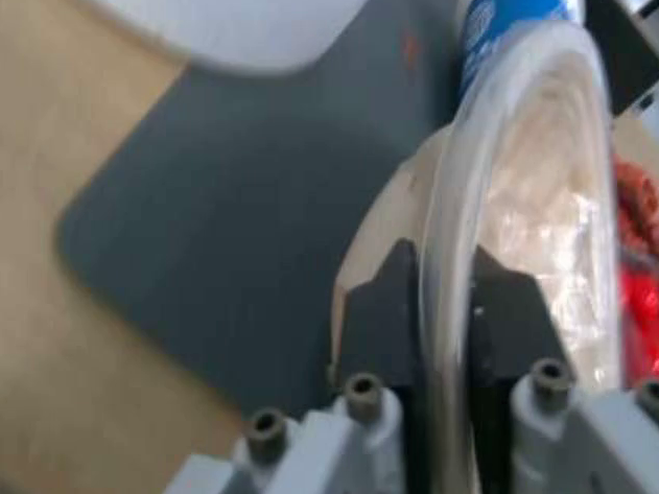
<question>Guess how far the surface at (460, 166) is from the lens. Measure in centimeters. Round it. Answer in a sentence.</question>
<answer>The range from the camera to the surface at (460, 166) is 12 cm.</answer>
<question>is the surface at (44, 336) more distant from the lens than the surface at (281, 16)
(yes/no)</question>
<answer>no</answer>
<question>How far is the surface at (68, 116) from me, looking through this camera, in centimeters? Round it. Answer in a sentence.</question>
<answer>In camera coordinates, the surface at (68, 116) has a depth of 18 cm.</answer>
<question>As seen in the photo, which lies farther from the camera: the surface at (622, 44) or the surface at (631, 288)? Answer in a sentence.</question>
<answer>Of the surface at (622, 44) and the surface at (631, 288), the more distant from the viewpoint is the surface at (622, 44).</answer>
